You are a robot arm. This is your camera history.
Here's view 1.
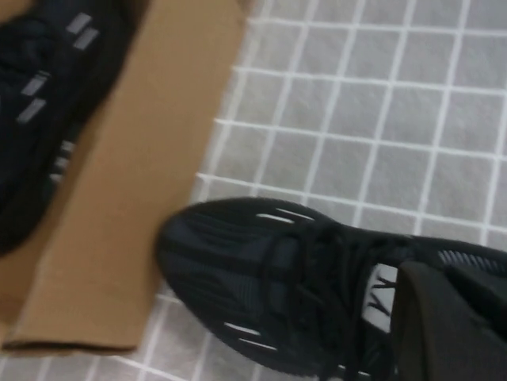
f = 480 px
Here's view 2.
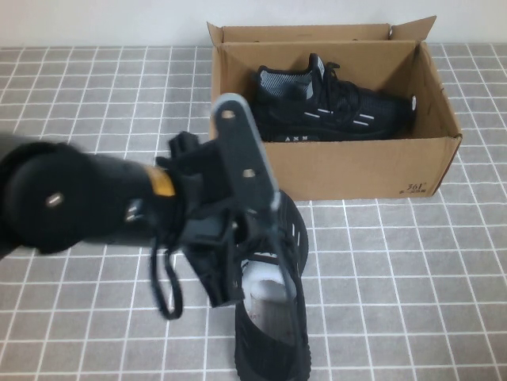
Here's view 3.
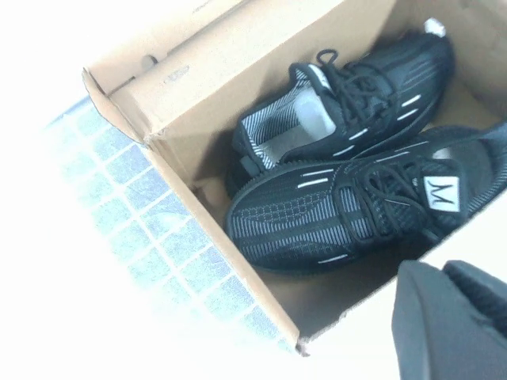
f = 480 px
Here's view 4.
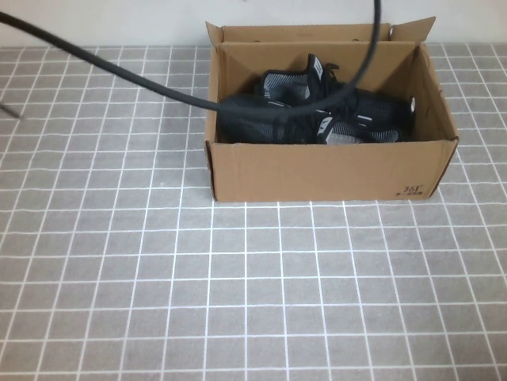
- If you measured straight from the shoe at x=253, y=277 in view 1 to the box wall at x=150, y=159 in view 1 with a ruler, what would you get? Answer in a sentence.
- Between the shoe at x=253, y=277 in view 1 and the box wall at x=150, y=159 in view 1, the distance is 104 millimetres.
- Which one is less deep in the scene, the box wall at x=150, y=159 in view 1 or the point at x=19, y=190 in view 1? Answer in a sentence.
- Between the box wall at x=150, y=159 in view 1 and the point at x=19, y=190 in view 1, the lens is nearest to the box wall at x=150, y=159 in view 1.
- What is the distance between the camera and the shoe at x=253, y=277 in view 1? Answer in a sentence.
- The camera depth at the shoe at x=253, y=277 in view 1 is 280 millimetres.
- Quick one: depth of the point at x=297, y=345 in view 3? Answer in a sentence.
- The point at x=297, y=345 in view 3 is at a depth of 343 millimetres.
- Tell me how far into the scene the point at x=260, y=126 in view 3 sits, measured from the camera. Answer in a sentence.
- The camera's distance to the point at x=260, y=126 in view 3 comes out to 467 millimetres.
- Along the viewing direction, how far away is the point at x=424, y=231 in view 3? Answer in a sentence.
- Looking through the camera, the point at x=424, y=231 in view 3 is about 378 millimetres away.
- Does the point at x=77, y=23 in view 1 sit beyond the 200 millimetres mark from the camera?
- yes
